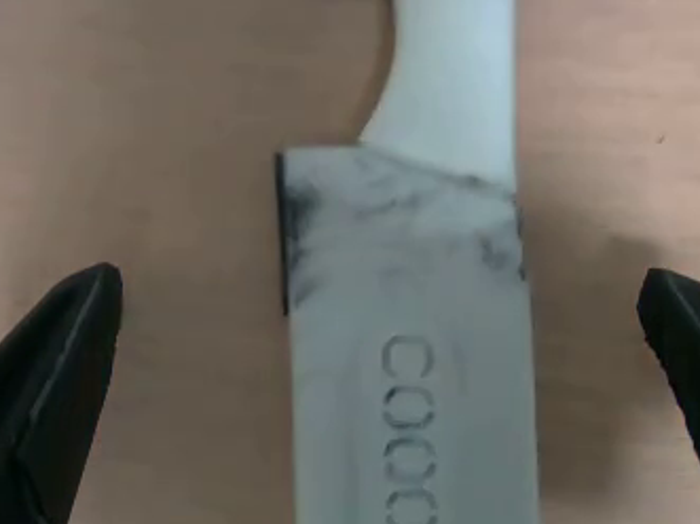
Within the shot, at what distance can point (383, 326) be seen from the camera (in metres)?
0.126

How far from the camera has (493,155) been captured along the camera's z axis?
135 mm

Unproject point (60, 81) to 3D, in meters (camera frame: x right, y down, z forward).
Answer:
(-0.063, -0.039, 0.151)

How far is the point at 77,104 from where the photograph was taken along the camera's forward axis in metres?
0.150

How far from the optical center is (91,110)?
15.0cm

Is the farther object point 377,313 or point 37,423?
point 377,313

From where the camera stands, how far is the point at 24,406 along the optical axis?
0.276ft

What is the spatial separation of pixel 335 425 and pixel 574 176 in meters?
0.076

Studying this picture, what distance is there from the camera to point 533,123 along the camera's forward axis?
0.155 metres

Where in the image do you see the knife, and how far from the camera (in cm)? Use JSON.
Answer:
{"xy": [402, 368], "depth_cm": 12.5}

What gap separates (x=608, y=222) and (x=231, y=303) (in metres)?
0.083

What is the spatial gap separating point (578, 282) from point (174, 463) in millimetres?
92

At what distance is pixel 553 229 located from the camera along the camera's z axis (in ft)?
0.492

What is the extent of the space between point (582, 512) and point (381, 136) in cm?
8.6

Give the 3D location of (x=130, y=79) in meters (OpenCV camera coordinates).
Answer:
(-0.048, -0.040, 0.152)

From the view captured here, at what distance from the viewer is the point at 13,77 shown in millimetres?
150
